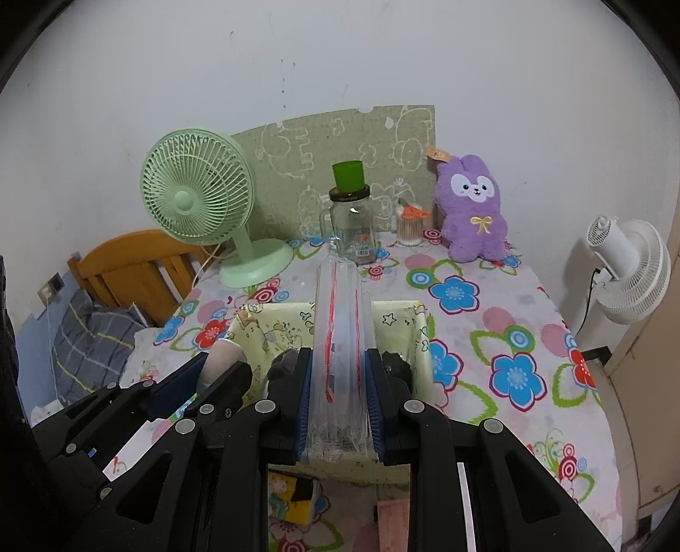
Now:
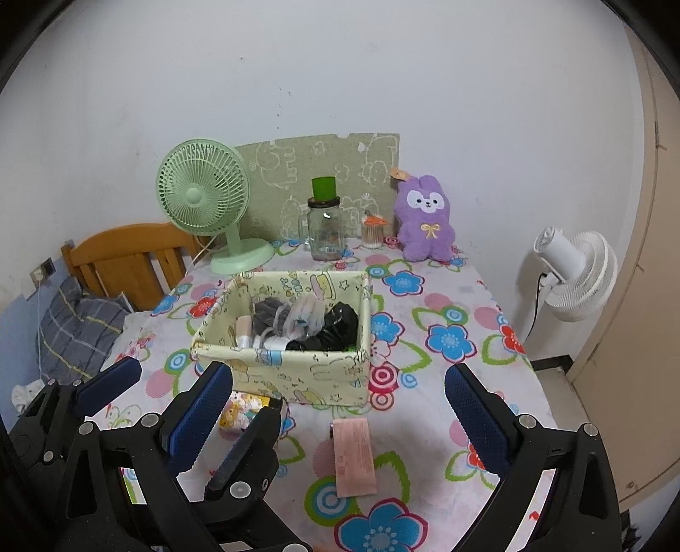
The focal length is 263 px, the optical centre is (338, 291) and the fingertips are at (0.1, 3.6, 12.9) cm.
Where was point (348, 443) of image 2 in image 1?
[397, 531]
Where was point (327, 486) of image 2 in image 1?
out of view
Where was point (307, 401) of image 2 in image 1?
[344, 479]
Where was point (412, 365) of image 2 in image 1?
[475, 418]
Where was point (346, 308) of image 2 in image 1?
[396, 361]
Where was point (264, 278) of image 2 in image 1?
[279, 312]
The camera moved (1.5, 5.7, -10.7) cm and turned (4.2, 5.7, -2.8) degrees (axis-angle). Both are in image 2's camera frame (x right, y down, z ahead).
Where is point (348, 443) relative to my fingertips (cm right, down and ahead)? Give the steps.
Same point in image 1: (397, 531)
Lens distortion: too large to triangulate
Depth ~ 24.5 cm
Right of the camera ~ 1.1 cm
Down from the camera ~ 16.3 cm
From the fingertips = (right, down, depth) - fingertips = (1.1, 16.3, 24.5) - (0.1, 3.6, 12.9) = (1.0, 12.7, 11.6) cm
Is that point where the fingertips would close? no
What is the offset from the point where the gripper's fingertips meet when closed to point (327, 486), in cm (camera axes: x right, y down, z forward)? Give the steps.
Same point in image 1: out of view, so can't triangulate
Depth ~ 21.0 cm
Right of the camera ~ -1.1 cm
Down from the camera ~ 19.7 cm
From the fingertips = (right, down, depth) - fingertips = (-1.1, 19.7, 21.0) - (0.1, 3.6, 12.9) = (-1.2, 16.1, 8.1) cm
Is that point where the fingertips would close? no
